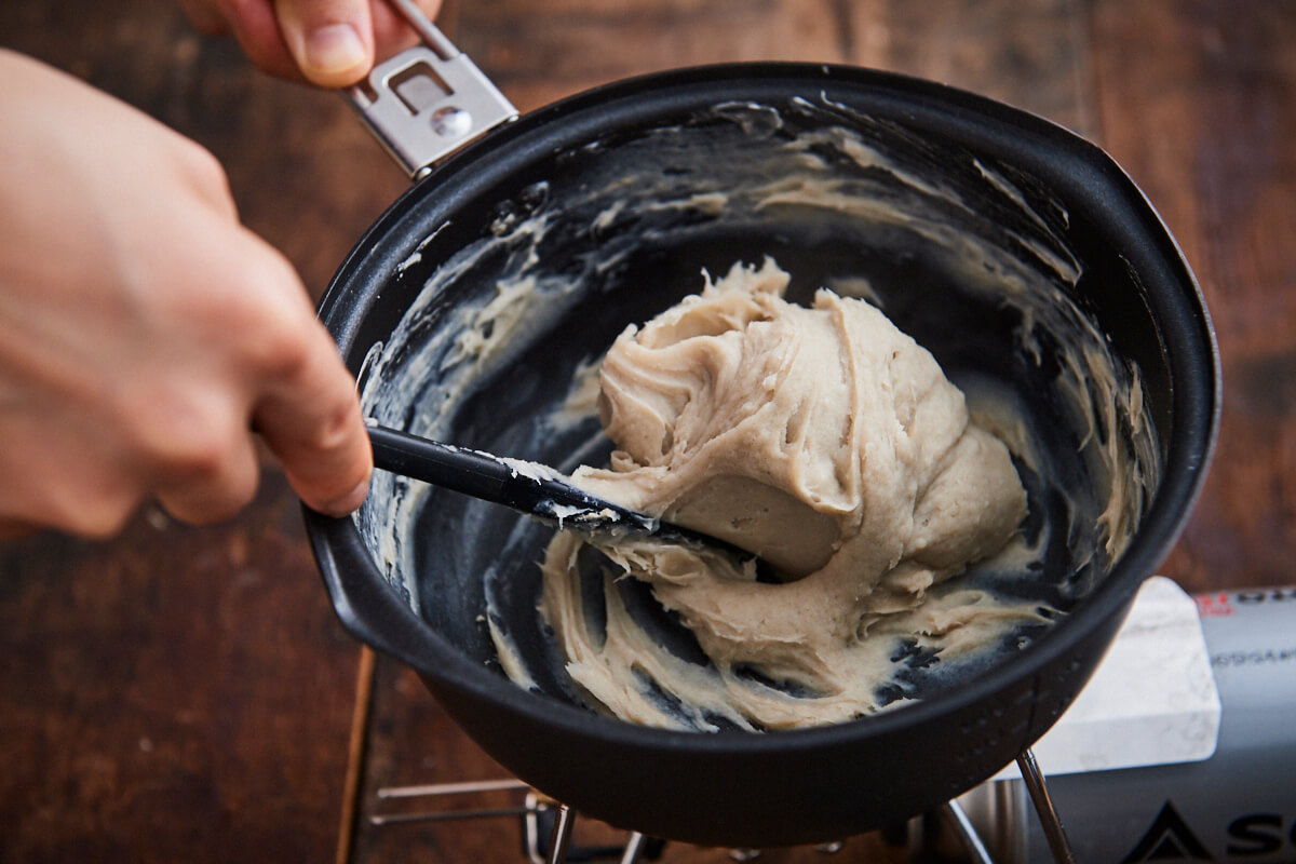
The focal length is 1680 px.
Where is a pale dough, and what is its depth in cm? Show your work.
Position in the image: (793, 498)
Edge pixels: (665, 723), (890, 323)
Size in the image = √((890 − 665)² + (723 − 323)²) = 459 px
Actual size ≈ 9.7 cm
Depth = focal length × actual size ÷ size in the image = 1680 × 9.7 ÷ 459 = 35.5 cm
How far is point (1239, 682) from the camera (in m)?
0.36
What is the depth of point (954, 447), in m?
0.36
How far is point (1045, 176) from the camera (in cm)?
33.2
